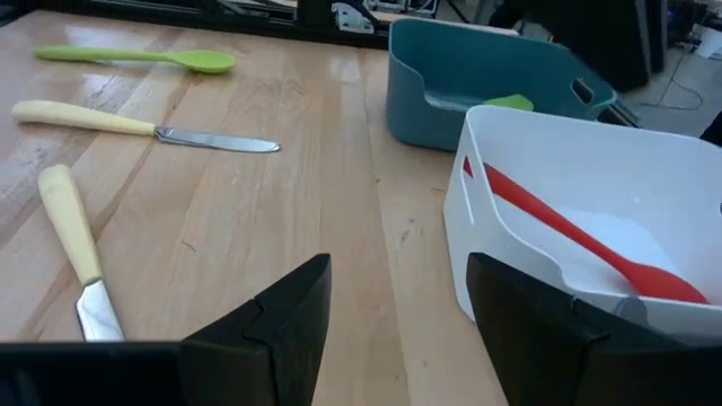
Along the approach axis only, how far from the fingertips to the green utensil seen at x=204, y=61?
approx. 33.6 cm

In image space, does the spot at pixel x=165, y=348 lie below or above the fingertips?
below

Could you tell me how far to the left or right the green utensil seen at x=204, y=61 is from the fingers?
left: 18.6 cm

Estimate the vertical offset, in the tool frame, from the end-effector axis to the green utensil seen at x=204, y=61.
up: 6.2 cm

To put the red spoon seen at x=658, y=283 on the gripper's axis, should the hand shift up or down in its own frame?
down

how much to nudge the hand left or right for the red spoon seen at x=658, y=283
right: 18.8 cm

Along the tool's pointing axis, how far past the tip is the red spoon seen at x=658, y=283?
approx. 11.3 cm

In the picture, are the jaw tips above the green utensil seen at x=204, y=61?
no

